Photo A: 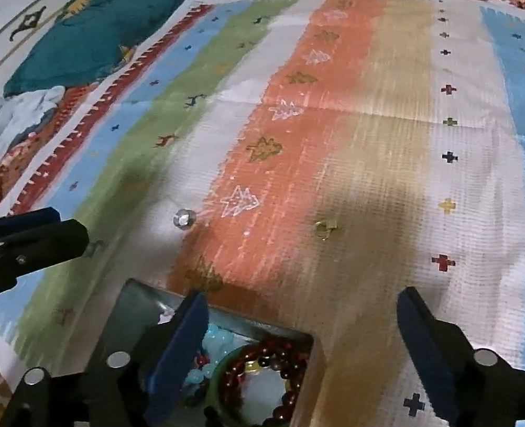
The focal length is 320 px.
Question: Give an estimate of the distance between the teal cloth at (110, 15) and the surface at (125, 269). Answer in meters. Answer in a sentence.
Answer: The distance is about 0.681 meters.

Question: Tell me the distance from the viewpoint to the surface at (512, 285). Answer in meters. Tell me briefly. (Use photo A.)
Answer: Close to 0.192 meters.

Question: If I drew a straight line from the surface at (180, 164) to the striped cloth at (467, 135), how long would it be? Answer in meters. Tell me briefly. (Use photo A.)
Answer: 0.323 meters or so.

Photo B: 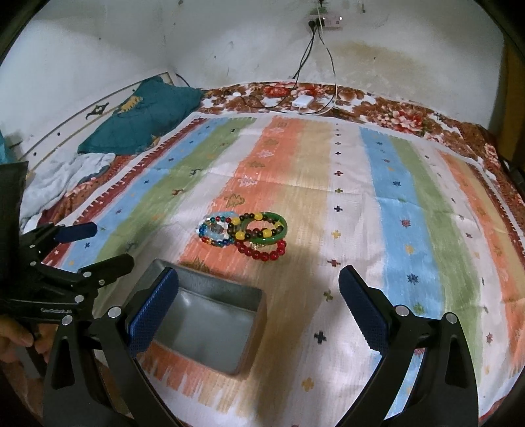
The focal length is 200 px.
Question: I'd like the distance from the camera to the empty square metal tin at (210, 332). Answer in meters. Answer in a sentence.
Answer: That's 0.214 meters.

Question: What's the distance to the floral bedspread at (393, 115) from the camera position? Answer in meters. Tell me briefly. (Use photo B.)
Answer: Looks like 0.674 meters.

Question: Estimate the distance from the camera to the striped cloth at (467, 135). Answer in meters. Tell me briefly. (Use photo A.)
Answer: About 0.285 meters from the camera.

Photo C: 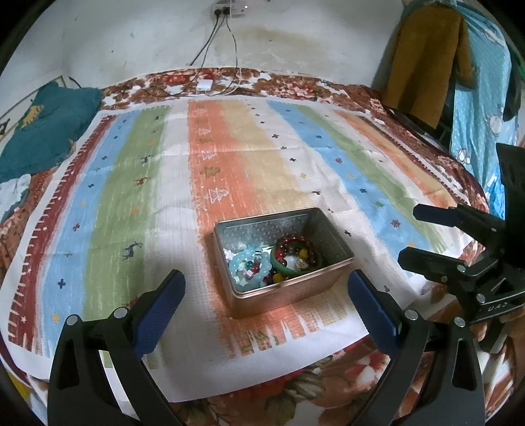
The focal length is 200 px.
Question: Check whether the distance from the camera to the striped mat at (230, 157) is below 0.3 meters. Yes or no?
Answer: no

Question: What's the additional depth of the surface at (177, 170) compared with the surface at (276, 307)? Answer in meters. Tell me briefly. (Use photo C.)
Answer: 0.155 meters.

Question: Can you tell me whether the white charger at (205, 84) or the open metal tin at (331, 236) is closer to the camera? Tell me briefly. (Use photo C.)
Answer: The open metal tin, by the look of it.

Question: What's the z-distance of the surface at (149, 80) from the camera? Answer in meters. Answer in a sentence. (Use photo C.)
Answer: Its depth is about 0.733 meters.

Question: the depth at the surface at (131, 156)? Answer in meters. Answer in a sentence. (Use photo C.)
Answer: It's roughly 0.386 meters from the lens.

